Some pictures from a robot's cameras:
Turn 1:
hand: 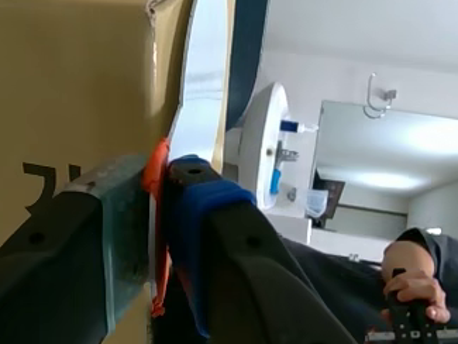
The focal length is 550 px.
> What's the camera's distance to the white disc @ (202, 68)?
0.150m
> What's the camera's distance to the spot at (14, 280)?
0.069m
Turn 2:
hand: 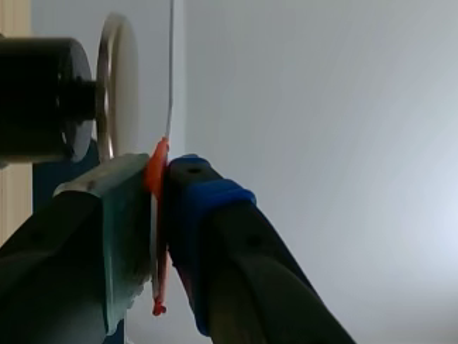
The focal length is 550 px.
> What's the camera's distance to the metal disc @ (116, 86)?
0.136m
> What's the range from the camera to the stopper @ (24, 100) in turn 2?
0.142m
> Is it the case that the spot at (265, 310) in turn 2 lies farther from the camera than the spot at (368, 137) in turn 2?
Nope
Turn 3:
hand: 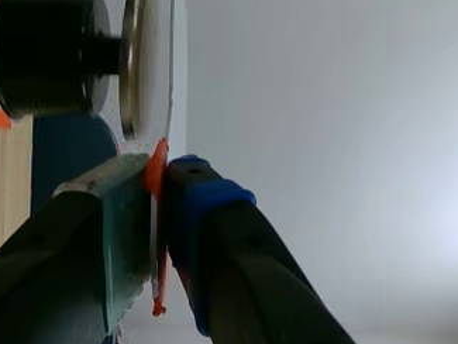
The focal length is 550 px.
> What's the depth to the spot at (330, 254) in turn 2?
1.997m
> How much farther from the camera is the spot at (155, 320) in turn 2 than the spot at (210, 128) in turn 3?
0.908m
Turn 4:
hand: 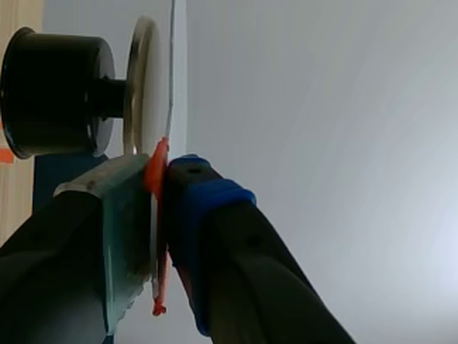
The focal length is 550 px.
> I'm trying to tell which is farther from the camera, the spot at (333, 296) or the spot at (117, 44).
The spot at (333, 296)
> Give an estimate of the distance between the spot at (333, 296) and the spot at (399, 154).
0.809m
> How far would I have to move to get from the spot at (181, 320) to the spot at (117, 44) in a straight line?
1.422m
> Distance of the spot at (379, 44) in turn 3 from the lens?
1.273m
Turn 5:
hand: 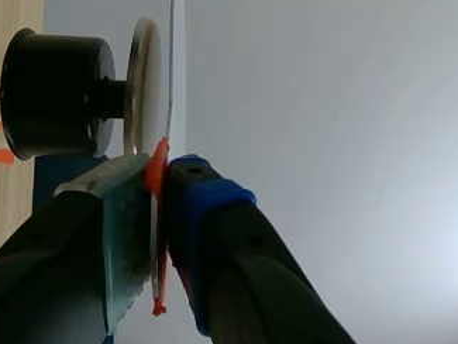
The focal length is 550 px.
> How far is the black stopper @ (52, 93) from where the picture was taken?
0.148m
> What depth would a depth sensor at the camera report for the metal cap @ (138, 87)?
0.146m
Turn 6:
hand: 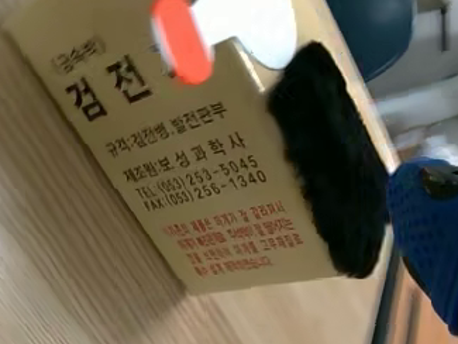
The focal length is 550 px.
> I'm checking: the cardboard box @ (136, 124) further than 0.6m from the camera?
Nope
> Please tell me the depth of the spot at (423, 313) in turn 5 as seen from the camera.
2.204m
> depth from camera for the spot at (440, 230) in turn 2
1.884m
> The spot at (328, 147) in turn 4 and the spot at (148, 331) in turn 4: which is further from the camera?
The spot at (148, 331) in turn 4
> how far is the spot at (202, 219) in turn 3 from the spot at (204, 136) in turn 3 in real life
1.444m
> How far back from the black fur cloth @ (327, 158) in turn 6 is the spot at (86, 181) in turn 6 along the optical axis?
0.036m
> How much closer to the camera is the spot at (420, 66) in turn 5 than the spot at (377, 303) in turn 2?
1.057m
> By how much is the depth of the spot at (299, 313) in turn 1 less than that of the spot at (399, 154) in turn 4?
1.418m
